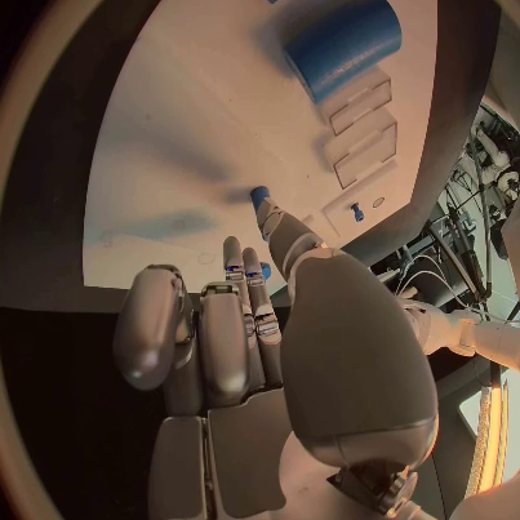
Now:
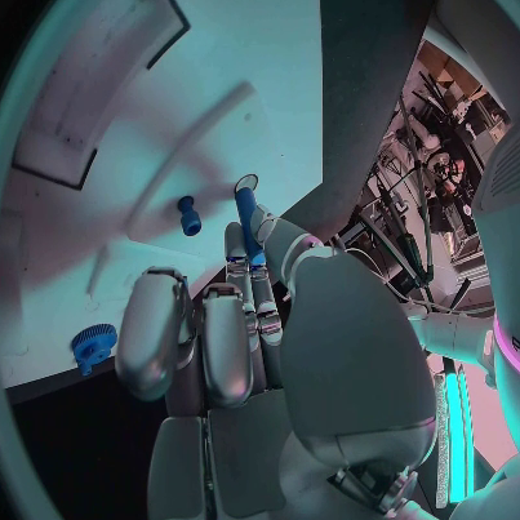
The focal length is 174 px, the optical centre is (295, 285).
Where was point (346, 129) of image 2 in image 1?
[427, 173]
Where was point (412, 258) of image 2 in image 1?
[473, 274]
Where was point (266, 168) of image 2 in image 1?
[387, 194]
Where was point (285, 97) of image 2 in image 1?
[404, 164]
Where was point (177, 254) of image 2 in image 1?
[331, 231]
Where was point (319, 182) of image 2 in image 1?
[407, 202]
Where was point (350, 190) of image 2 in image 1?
[425, 206]
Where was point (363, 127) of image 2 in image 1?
[437, 170]
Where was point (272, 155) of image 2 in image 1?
[392, 188]
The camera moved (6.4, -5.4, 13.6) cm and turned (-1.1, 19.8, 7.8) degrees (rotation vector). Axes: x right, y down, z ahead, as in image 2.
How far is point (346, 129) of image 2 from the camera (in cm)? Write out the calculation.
Same point in image 1: (427, 173)
Lens distortion: too large to triangulate
Estimated depth ≈ 15.8 cm
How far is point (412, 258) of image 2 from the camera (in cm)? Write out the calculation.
Same point in image 1: (473, 274)
Lens distortion: too large to triangulate
Estimated depth ≈ 64.2 cm
